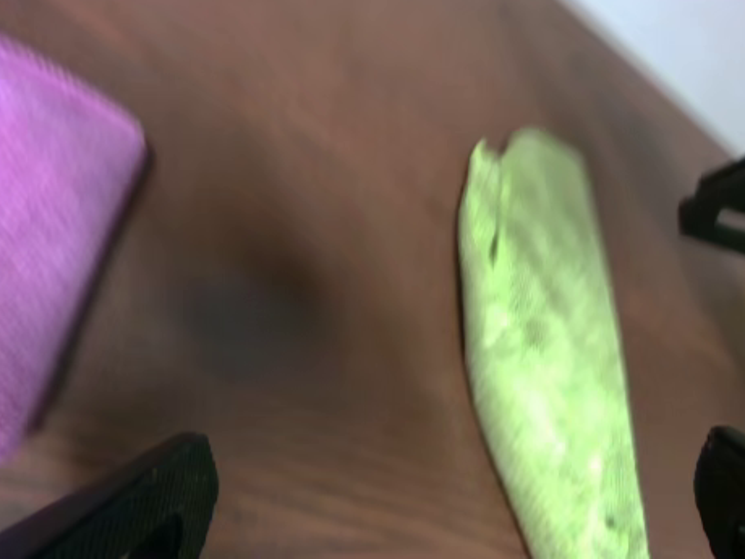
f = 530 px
Query: Pushing the purple cloth at pixel [33, 145] from its right side in the image, would it travel toward the middle or the edge of the photo?
A) the edge
B) the middle
Result: A
Query: Is a right pan the correct fix for the purple cloth at pixel [33, 145] being off-centre?
A) no
B) yes
Result: A
